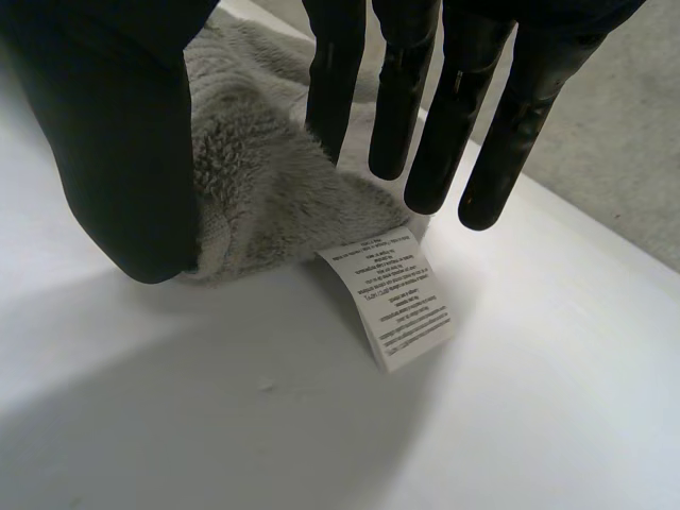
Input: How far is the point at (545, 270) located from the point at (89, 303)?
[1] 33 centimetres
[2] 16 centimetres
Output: [1] 33 centimetres
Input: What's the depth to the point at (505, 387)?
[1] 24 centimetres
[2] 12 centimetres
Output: [1] 24 centimetres
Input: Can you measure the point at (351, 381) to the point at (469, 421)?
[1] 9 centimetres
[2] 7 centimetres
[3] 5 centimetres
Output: [2] 7 centimetres
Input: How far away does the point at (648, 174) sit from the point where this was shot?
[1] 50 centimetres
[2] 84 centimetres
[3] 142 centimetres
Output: [1] 50 centimetres
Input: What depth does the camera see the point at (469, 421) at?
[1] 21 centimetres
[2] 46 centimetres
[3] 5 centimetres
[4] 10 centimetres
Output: [1] 21 centimetres
